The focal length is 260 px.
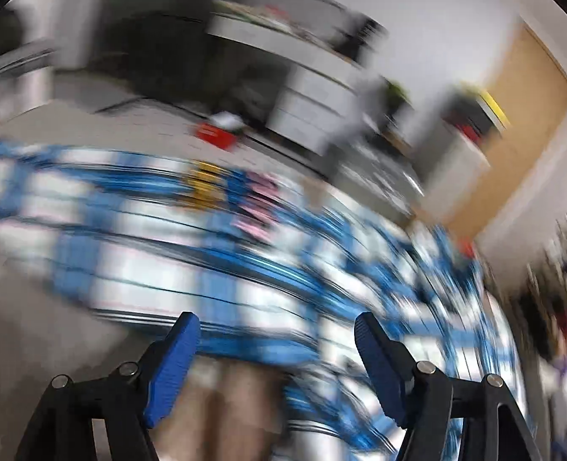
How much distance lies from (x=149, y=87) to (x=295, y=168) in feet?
3.258

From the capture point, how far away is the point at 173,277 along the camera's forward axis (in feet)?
0.420

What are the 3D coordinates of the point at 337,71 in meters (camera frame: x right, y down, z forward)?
(0.258, -0.754, 1.049)

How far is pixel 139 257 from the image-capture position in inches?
4.80

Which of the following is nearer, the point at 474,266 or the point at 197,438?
the point at 197,438

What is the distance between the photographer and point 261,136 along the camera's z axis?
51.84 inches

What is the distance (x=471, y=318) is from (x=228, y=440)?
0.341 meters

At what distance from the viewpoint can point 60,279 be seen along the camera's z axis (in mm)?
99

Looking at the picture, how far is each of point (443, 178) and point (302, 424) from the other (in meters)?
1.359

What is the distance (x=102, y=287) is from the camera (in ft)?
0.350

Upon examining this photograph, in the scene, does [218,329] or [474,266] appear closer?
[218,329]

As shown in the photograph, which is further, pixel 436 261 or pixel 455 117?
pixel 455 117

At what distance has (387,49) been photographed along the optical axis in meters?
1.179

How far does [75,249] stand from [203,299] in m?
0.078

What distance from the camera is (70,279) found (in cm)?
10.1

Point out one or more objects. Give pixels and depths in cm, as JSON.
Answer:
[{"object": "plaid shirt", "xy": [201, 266], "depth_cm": 14.1}, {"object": "bedcover", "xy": [259, 310], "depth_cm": 14.7}]

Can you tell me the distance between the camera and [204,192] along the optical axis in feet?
0.604

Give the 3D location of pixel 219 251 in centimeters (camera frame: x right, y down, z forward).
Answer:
(-3.9, 1.2, 15.5)
